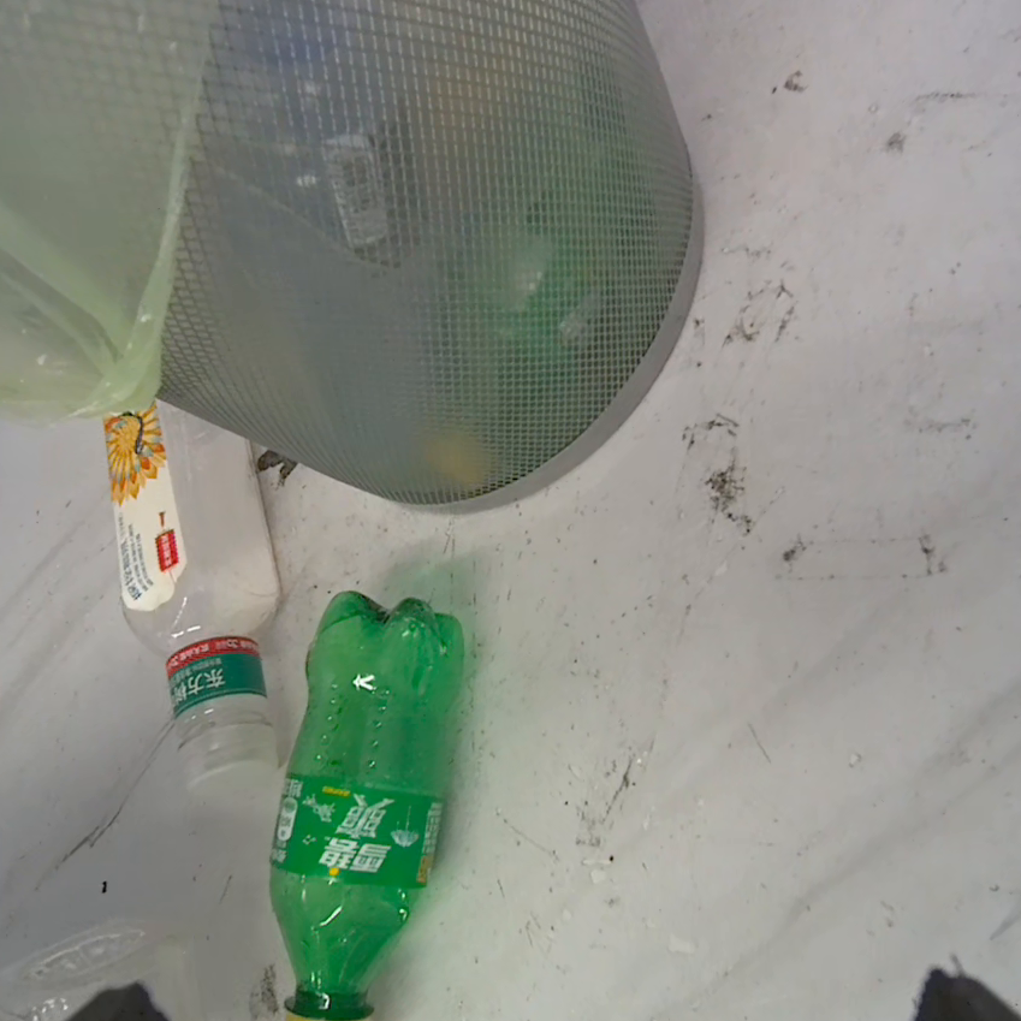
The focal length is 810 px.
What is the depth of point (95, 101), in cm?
15.3
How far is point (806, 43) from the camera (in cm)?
34.3
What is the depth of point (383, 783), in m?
0.292
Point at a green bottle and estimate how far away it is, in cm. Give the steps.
Pixel: (368, 772)
Edges: (276, 824), (434, 853)
Size in pixels = sqrt((434 - 276)^2 + (853 - 824)^2) = 161 px
Physical size ≈ 5.8 cm
Depth = focal length * physical size / size in pixels = 810 * 5.8 / 161 = 29.2 cm
